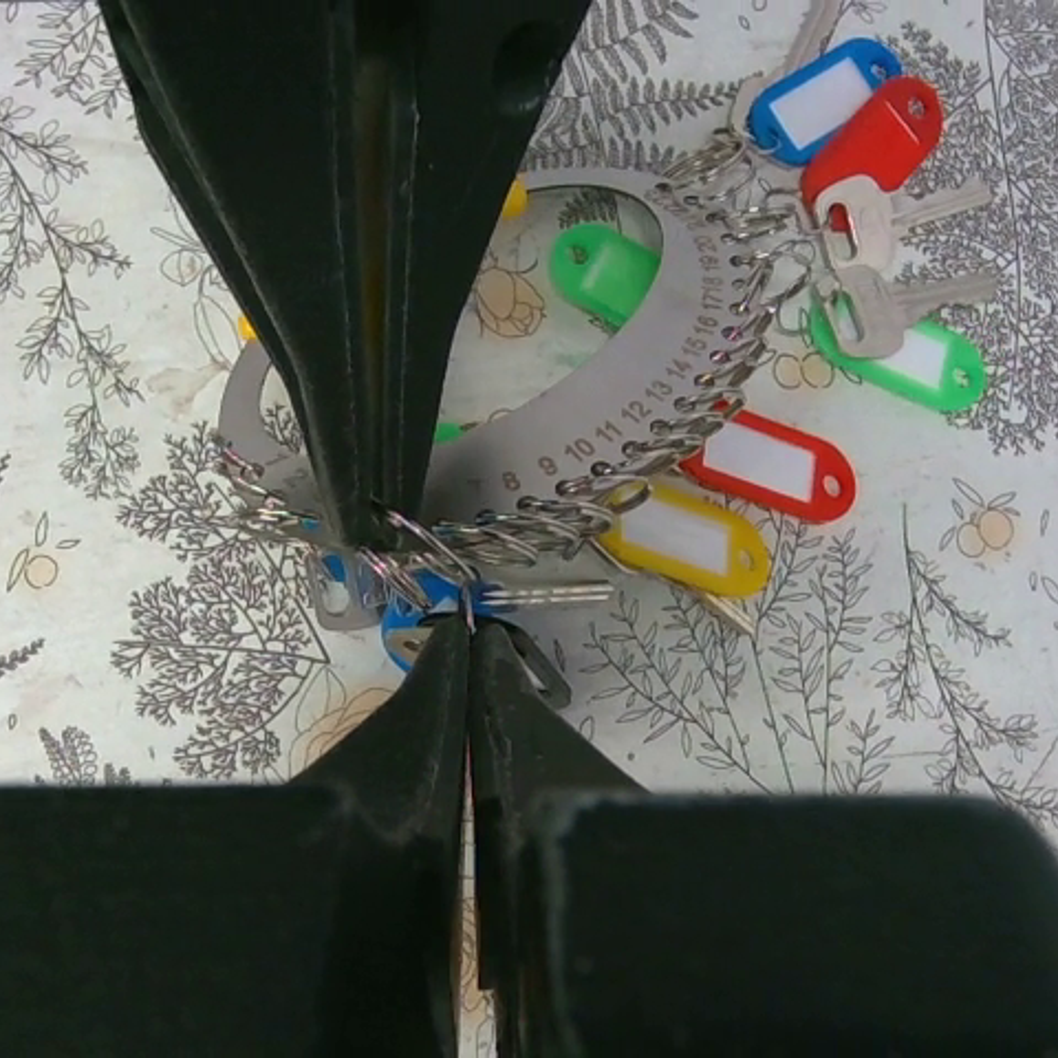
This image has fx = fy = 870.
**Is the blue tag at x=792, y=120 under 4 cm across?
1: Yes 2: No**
1

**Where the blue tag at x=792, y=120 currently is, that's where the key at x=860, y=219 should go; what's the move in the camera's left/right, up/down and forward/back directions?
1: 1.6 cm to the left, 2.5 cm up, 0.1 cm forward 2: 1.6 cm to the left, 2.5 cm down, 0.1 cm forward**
1

